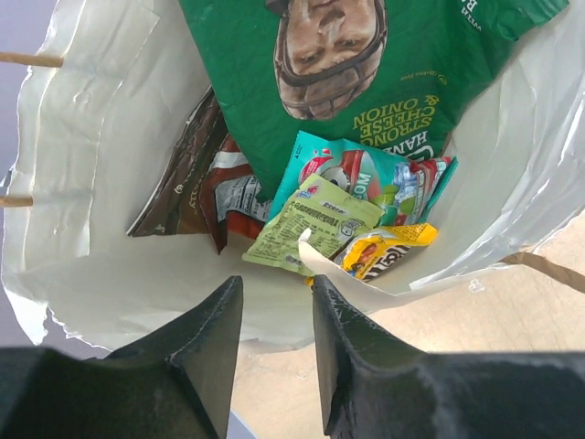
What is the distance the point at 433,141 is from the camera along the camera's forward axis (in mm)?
326

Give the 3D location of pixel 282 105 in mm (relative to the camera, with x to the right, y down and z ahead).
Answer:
(-9, -77, 234)

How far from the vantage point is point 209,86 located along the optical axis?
0.239 meters

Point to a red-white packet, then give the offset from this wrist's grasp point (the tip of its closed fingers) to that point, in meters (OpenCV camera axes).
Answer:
(238, 197), offset (-0.049, -0.050, 0.197)

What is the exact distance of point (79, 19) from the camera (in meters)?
0.153

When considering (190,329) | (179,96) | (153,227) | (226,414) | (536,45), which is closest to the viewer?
(190,329)

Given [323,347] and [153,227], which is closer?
[323,347]

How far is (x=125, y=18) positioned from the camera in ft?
0.551

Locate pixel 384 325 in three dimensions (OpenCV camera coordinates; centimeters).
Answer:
(10.3, 12.1, 42.0)

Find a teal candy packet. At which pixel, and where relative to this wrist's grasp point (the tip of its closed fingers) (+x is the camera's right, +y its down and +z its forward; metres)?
(375, 178), offset (0.073, -0.061, 0.147)

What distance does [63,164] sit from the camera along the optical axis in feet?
0.622

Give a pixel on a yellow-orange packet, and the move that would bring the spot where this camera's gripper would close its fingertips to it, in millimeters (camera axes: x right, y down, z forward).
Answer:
(388, 249), offset (84, -3, 147)

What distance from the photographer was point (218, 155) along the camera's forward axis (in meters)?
0.291

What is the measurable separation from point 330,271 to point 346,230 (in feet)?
0.550

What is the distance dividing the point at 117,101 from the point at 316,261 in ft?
0.502

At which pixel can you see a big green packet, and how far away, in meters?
(366, 55), 0.225 meters

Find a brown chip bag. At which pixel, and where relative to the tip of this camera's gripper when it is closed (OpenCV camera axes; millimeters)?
(183, 192), offset (-78, -48, 120)

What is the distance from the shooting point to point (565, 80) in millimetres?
159

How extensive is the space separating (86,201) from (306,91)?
0.504 feet

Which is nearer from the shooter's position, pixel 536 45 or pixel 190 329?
pixel 190 329

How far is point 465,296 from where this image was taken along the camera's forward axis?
399 mm

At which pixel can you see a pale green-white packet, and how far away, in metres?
[311, 224], 0.296 metres

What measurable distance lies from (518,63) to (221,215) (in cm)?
26.0
